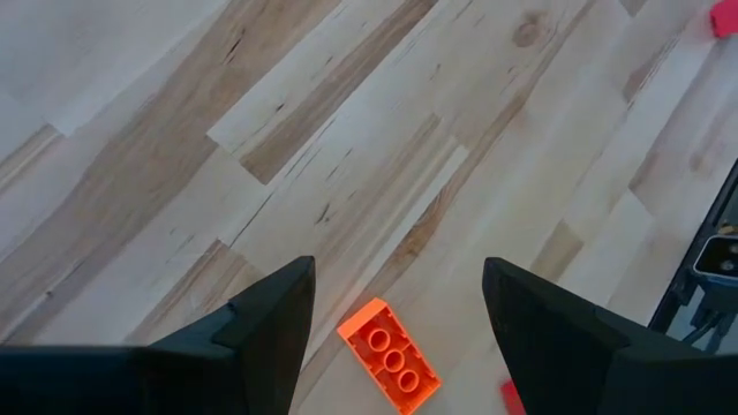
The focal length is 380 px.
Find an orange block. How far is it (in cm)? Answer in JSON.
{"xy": [373, 332], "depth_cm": 21.6}
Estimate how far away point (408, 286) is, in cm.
24.8
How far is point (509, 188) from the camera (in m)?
0.277
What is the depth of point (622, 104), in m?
0.319
